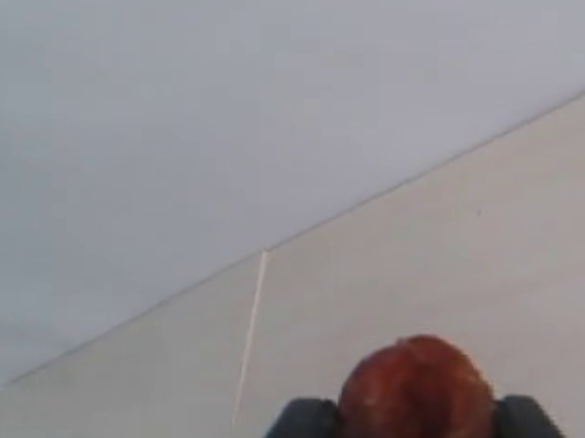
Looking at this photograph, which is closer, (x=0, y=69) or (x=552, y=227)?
(x=552, y=227)

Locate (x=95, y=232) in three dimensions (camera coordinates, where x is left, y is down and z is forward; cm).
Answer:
(17.2, 1.2, 84.1)

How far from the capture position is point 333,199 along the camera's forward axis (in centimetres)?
67.0

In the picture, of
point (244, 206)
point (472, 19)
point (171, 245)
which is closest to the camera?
point (472, 19)

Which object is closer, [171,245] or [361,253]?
[361,253]

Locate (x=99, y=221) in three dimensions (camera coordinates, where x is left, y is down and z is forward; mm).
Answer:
(163, 2, 811)

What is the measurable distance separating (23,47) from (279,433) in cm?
47.0

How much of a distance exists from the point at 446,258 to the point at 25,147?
32.0 cm

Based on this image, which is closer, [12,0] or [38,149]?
[12,0]

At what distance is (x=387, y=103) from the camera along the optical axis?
1.695 ft

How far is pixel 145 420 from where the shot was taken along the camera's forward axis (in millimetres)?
991

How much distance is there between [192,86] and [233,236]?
26.2cm

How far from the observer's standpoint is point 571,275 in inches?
17.02

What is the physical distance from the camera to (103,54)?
524 millimetres

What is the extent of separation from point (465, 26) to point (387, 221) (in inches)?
8.49

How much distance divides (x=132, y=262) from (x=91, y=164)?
0.811 ft

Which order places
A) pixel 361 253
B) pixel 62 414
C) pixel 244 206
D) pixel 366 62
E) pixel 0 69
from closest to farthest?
pixel 366 62 → pixel 0 69 → pixel 361 253 → pixel 244 206 → pixel 62 414

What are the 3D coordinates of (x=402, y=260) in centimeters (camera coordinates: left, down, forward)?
(-7.1, 2.7, 58.9)

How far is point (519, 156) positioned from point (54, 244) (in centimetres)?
53.2

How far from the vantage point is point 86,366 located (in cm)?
130.7

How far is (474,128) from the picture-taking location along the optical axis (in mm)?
525

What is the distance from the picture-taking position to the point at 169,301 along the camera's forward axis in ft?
3.394

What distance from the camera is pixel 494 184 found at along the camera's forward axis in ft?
1.694
